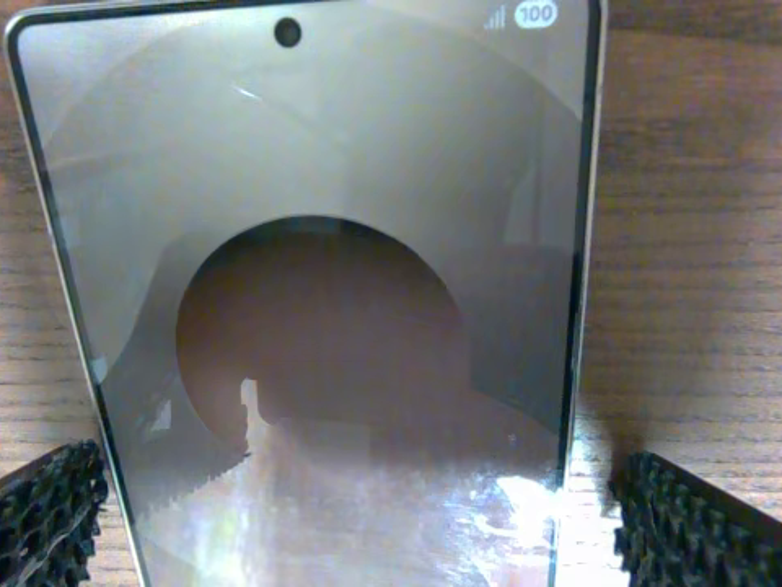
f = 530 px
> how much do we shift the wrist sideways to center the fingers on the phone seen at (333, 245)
5 millimeters left
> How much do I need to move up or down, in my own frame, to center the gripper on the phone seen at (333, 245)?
45 millimeters up
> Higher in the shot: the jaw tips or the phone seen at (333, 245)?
the phone seen at (333, 245)
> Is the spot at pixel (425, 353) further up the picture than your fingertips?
yes
